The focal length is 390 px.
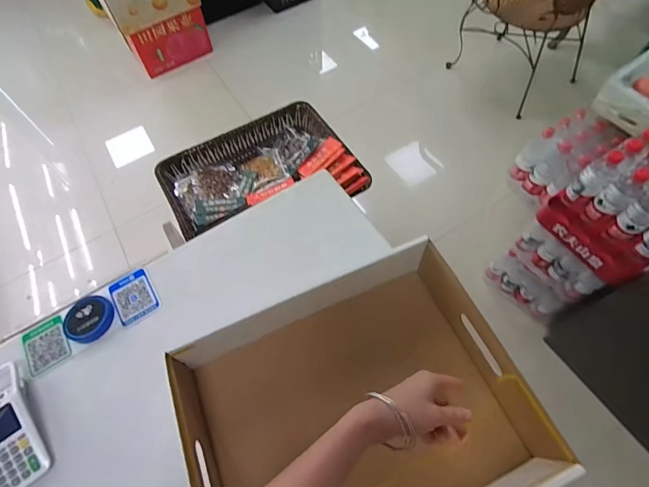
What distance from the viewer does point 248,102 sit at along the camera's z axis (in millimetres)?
2206

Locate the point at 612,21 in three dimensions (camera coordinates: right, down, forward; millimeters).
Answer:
(1352, -1049, 1805)

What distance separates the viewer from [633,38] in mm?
1714

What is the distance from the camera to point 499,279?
55.30 inches

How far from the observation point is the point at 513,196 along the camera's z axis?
1.52 m

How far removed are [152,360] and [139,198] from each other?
1241 mm

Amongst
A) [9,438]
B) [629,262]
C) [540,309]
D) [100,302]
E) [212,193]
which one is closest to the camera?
[9,438]

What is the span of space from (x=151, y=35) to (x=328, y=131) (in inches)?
47.39

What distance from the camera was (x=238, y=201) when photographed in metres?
0.89

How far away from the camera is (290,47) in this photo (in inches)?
86.66

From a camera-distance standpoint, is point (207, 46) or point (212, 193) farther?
point (207, 46)

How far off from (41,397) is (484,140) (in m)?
1.91

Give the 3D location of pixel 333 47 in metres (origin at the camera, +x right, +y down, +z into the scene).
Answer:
(0.057, -1.323, 2.503)

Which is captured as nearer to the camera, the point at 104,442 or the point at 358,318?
the point at 104,442

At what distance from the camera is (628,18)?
174.3 cm

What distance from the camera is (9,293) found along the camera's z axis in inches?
52.99

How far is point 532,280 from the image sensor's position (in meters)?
1.30

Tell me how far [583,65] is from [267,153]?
5.587 ft

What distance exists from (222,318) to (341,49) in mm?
2398

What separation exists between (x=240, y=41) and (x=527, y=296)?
179.0 centimetres

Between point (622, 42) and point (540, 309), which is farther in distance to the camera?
point (622, 42)

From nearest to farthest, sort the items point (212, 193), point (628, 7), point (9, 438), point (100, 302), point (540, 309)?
1. point (9, 438)
2. point (100, 302)
3. point (212, 193)
4. point (540, 309)
5. point (628, 7)

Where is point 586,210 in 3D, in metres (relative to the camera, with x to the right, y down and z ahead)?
(0.673, -0.089, 1.029)
